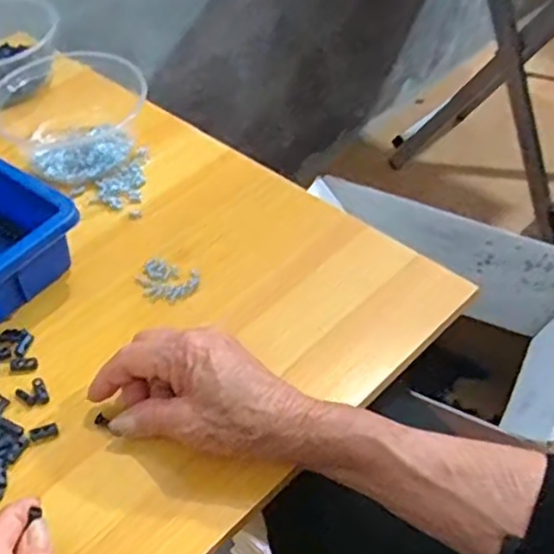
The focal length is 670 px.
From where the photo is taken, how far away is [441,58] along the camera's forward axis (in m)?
1.613

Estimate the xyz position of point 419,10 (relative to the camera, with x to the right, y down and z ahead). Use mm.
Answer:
(280, -530, 1492)

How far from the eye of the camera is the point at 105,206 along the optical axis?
22.51 inches

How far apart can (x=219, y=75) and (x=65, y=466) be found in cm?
84.7

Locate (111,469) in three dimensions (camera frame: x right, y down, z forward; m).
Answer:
(-0.106, 0.123, 0.402)

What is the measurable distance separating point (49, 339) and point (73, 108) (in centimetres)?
27.9

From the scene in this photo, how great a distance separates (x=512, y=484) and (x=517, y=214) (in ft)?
3.395

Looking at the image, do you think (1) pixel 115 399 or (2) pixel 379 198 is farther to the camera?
(2) pixel 379 198

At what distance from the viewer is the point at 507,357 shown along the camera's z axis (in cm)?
101.1

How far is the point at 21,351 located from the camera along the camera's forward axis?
0.460 metres

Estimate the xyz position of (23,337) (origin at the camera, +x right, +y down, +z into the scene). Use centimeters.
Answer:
(-18.5, 4.5, 46.7)

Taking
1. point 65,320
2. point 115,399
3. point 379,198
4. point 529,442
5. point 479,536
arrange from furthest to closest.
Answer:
point 379,198, point 529,442, point 65,320, point 115,399, point 479,536

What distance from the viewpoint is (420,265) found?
522 millimetres

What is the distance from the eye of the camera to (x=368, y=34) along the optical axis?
52.96 inches

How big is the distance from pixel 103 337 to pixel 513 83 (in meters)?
0.875

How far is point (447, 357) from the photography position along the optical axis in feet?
3.360

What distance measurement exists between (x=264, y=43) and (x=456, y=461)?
0.965m

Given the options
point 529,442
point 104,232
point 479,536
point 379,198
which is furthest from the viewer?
point 379,198

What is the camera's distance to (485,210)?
1.344 metres

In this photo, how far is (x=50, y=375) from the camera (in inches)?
17.60

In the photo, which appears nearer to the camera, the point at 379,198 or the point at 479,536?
the point at 479,536

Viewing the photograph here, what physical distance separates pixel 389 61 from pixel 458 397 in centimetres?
75.5
